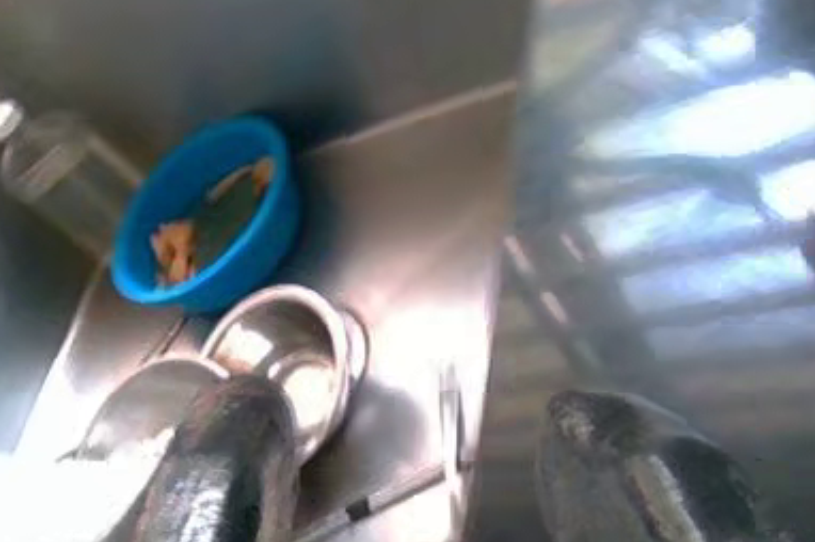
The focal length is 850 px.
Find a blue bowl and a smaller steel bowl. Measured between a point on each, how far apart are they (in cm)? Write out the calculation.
Blue bowl: at (225, 146), depth ≈ 64.2 cm
Smaller steel bowl: at (286, 336), depth ≈ 52.6 cm
Offset across the image ≈ 15.5 cm
Depth offset = 64.2 - 52.6 = 11.6 cm
Distance = √(offset across the image² + depth offset²) = √(15.5² + 11.6²) = 19.4 cm
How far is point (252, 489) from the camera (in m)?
0.07
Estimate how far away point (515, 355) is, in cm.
16.8
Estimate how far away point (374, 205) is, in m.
0.58
